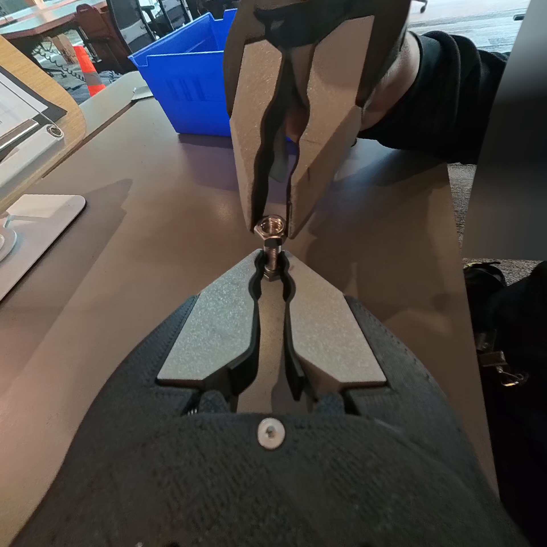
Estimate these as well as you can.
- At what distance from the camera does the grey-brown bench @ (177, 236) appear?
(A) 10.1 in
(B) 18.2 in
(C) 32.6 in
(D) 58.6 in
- (A) 10.1 in
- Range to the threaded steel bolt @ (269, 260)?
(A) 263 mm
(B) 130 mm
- (B) 130 mm
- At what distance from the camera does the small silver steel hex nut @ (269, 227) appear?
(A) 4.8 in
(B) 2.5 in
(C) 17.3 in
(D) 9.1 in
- (A) 4.8 in
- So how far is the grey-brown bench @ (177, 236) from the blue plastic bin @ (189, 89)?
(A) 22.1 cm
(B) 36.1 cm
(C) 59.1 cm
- (A) 22.1 cm
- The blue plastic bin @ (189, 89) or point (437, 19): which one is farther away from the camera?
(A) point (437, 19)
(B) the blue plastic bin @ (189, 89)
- (A) point (437, 19)
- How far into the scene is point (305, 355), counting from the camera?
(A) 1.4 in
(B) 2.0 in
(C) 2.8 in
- (C) 2.8 in
